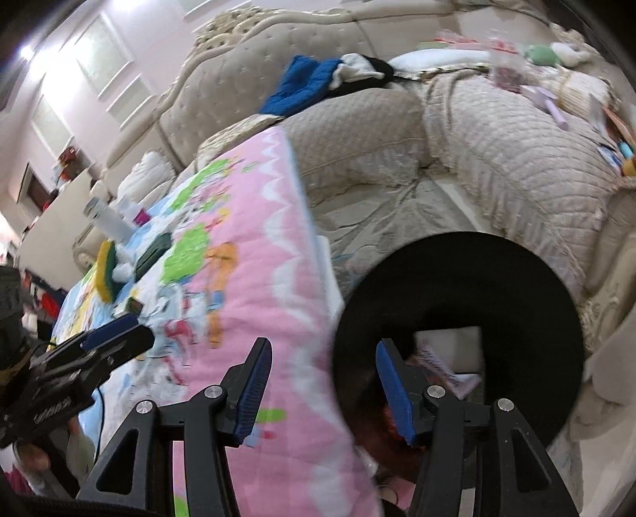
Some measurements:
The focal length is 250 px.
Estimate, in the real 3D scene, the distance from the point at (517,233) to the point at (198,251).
~739 mm
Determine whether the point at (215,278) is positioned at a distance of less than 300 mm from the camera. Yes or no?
Yes
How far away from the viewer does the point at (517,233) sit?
It's 508 mm away.
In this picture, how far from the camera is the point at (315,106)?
Somewhere near 880 mm.
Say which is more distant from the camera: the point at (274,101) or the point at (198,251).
The point at (274,101) is more distant.
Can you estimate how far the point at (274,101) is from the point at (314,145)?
Roughly 479 mm.
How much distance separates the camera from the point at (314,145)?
900 mm from the camera.
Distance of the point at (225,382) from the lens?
Looks like 83 mm.
